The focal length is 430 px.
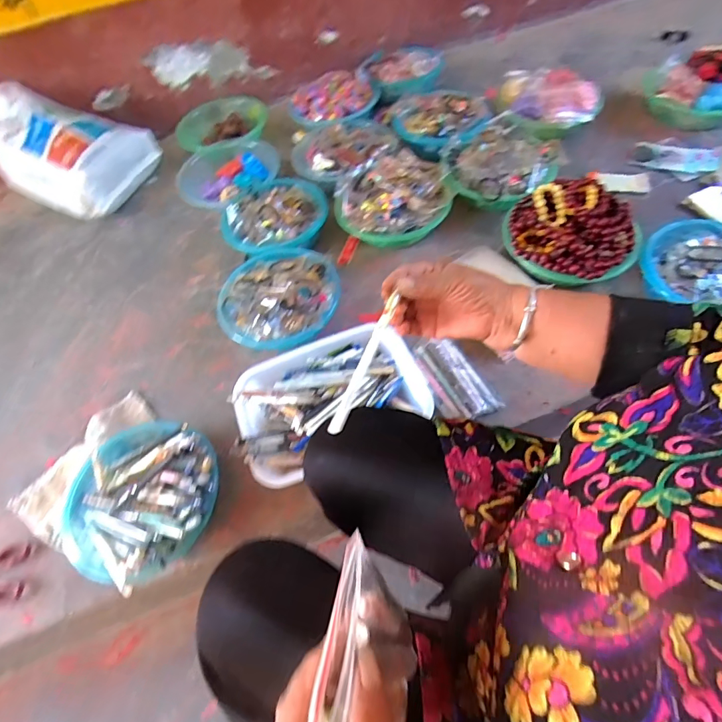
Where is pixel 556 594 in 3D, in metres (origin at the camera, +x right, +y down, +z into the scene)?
(0.105, 0.126, 0.229)

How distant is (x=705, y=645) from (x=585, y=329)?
267 millimetres

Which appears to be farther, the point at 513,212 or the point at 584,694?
the point at 513,212

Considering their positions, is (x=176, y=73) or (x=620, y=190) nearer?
(x=620, y=190)

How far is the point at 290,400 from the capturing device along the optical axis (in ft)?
2.242

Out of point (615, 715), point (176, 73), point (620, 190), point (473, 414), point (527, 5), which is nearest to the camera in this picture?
point (615, 715)

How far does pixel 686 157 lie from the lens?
97.4cm

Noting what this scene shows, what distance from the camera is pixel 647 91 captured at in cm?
107.2

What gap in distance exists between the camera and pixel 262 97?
4.426 feet

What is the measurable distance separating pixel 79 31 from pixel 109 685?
56.47 inches

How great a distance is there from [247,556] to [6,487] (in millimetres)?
592

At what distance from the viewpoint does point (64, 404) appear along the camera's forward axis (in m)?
0.824

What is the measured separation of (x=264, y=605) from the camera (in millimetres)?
381

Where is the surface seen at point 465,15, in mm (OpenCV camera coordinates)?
(332, -1097, 1358)

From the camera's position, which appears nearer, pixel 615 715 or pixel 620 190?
pixel 615 715

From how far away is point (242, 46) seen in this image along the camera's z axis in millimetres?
1206

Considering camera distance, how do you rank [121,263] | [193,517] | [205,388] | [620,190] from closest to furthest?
[193,517] < [205,388] < [620,190] < [121,263]

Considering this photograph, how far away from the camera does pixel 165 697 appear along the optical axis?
2.345 feet

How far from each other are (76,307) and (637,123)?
1.369m

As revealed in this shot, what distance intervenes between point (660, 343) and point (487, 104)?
0.858 metres

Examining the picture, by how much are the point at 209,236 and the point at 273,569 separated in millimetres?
895

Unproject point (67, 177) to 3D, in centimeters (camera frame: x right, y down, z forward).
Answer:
(-74.0, -46.4, 108.9)

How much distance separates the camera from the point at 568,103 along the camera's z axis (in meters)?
0.983
